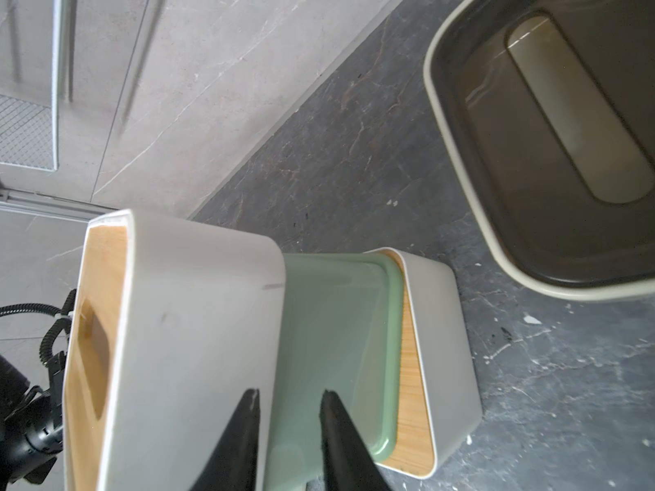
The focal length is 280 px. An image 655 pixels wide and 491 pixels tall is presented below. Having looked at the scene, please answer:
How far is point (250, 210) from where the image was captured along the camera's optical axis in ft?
1.640

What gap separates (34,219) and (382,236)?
79.0 centimetres

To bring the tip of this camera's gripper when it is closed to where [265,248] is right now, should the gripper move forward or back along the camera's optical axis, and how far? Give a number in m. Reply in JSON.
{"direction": "forward", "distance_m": 0.019}

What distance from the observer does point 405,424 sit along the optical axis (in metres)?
0.174

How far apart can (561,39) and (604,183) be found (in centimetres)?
8.1

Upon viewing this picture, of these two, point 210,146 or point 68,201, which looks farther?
point 68,201

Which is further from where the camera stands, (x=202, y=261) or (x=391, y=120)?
(x=391, y=120)

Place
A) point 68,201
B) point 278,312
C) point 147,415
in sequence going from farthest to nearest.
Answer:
point 68,201, point 278,312, point 147,415

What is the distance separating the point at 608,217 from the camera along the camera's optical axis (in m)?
0.151

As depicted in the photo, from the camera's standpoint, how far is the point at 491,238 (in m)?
0.179

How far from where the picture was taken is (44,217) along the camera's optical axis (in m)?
0.577

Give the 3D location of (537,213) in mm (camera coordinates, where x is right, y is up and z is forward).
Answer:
(114, 16, 168)

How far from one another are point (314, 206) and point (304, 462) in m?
0.299

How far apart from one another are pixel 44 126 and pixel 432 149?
0.521 m

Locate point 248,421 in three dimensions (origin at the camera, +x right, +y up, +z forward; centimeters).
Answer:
(-2.2, -4.5, 7.3)

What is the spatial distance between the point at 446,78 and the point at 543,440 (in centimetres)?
24.3

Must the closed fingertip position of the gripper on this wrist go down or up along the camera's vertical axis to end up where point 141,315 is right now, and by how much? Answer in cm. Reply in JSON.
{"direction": "up", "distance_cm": 3.2}

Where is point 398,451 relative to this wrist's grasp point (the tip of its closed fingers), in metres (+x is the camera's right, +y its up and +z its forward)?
(0.054, -0.067, 0.080)

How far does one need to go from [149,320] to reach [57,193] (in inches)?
30.80

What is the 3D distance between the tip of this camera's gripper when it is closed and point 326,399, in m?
0.011

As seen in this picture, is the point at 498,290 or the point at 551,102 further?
the point at 498,290

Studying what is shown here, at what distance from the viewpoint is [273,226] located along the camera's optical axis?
1.459 ft

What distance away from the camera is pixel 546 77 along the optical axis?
0.575ft

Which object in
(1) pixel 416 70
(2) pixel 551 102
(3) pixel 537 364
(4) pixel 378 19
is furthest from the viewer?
(4) pixel 378 19

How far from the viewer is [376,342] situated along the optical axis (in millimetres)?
175

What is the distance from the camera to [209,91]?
42.2 centimetres

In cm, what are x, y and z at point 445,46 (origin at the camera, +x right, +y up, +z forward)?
(8.3, 13.4, 21.2)
